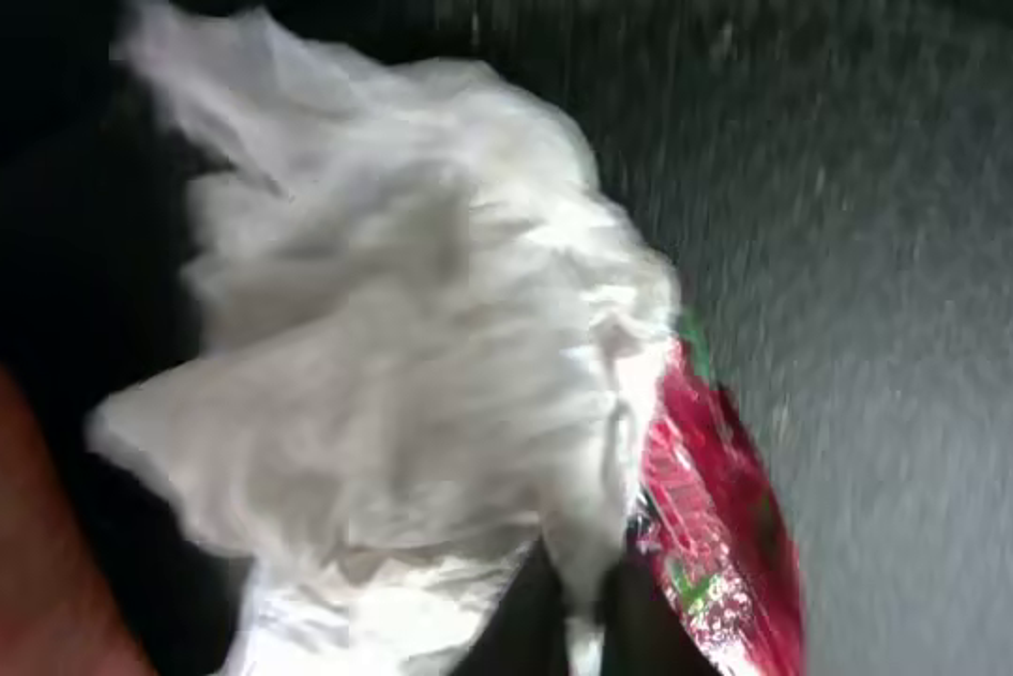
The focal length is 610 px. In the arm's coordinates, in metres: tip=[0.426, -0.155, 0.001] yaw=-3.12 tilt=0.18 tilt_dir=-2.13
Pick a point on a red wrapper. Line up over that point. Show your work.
Red wrapper: pixel (711, 537)
Going straight down, the gripper lands at: (584, 555)
Gap right in the image ~ 0.020 m
Gap up in the image ~ 0.002 m
Image right, in the arm's axes = (cos(yaw), sin(yaw)) = (cos(-3.12), sin(-3.12)) = (-1.000, -0.022)
Image up, in the arm's axes = (-sin(yaw), cos(yaw)) = (0.022, -1.000)
Move = gap right * image right + gap up * image up = 0.020 * (-1.000, -0.022) + 0.002 * (0.022, -1.000) = (-0.020, -0.002) m
New position = tip + move = (0.426, -0.155) + (-0.020, -0.002) = (0.406, -0.157) m
Distance to move = sqrt((-0.020)**2 + (-0.002)**2) = 0.02010 m
Lined up before the move (within 0.02 m)? 0.02010 >= 0.02, so no
